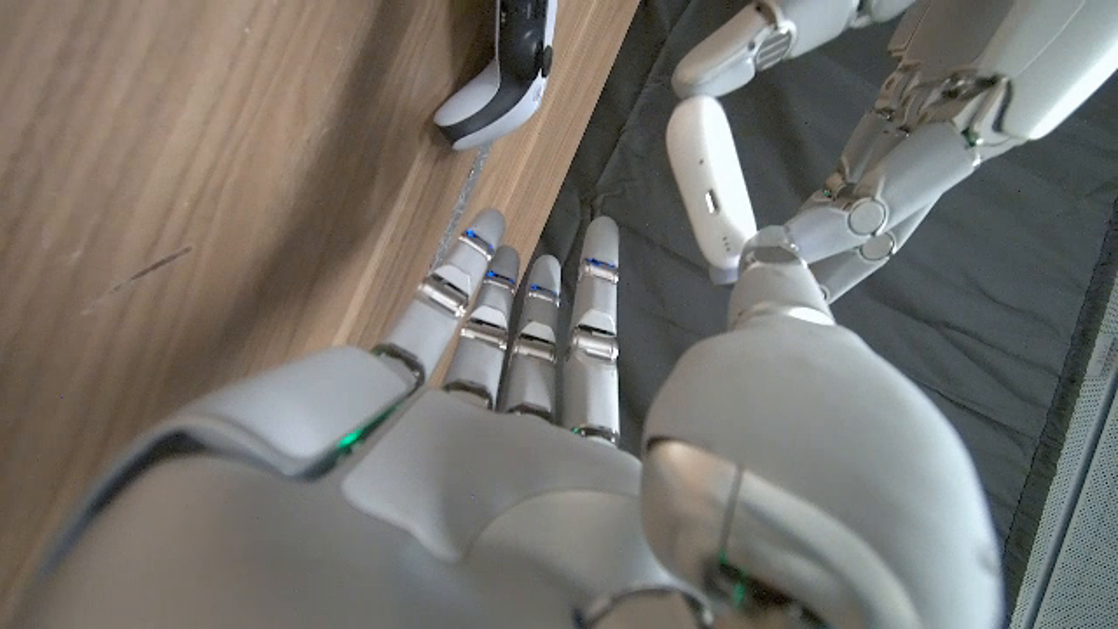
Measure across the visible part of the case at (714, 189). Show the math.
Actual size ≈ 2.2 cm
Edges: (681, 199), (745, 181)
Apparent size = √((745 − 681)² + (199 − 181)²) = 66 px
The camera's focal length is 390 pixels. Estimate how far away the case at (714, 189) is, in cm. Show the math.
Distance from the camera = focal length × actual size ÷ apparent size = 390 × 2.2 ÷ 66 = 13.0 cm
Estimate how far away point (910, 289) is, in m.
0.594
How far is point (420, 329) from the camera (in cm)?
10.5
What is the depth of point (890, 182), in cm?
14.9
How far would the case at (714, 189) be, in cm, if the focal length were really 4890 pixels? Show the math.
Distance from the camera = focal length × actual size ÷ apparent size = 4890 × 2.2 ÷ 66 = 163.0 cm
